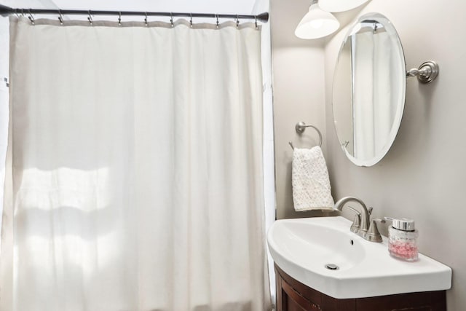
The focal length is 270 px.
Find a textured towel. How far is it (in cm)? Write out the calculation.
Pixel: (310, 180)
Edges: (306, 149), (314, 209)
Apparent span = √((314 - 306)² + (209 - 149)²) = 61 px
True span ≈ 29.3 cm
Distance from the camera = focal length × true span / apparent span = 270 × 29.3 / 61 = 129.7 cm
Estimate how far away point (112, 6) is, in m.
1.704
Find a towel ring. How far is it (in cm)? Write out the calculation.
Pixel: (303, 129)
Edges: (296, 131), (321, 133)
Apparent span = √((321 - 296)² + (133 - 131)²) = 25 px
True span ≈ 12.7 cm
Distance from the camera = focal length × true span / apparent span = 270 × 12.7 / 25 = 137.2 cm
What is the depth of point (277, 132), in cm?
139.4
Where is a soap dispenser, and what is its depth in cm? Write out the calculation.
Pixel: (403, 239)
Edges: (398, 219), (408, 261)
Apparent span = √((408 - 398)² + (261 - 219)²) = 43 px
True span ≈ 13.0 cm
Distance from the camera = focal length × true span / apparent span = 270 × 13.0 / 43 = 81.6 cm
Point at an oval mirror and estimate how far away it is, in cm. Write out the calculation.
Pixel: (369, 89)
Edges: (363, 164), (375, 13)
Apparent span = √((375 - 363)² + (164 - 13)²) = 151 px
True span ≈ 60.1 cm
Distance from the camera = focal length × true span / apparent span = 270 × 60.1 / 151 = 107.5 cm
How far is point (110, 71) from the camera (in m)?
1.339
